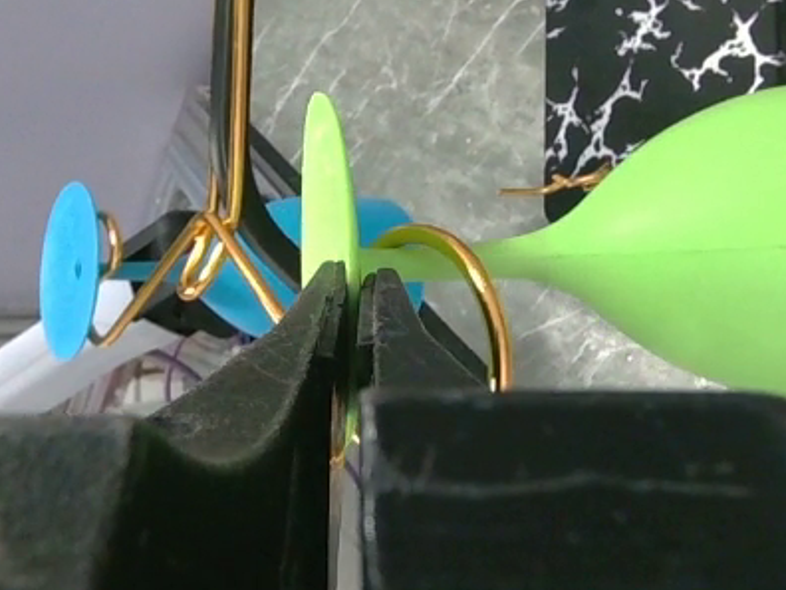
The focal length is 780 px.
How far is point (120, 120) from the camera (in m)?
0.829
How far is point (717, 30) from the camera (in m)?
0.396
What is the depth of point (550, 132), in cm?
47.0
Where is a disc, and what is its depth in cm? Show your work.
Pixel: (70, 245)
Edge pixels: (70, 183), (70, 358)
Apparent span = 358 - 183 = 175 px
Actual span ≈ 7.3 cm
Depth = focal length × actual span / apparent span = 780 × 7.3 / 175 = 32.5 cm
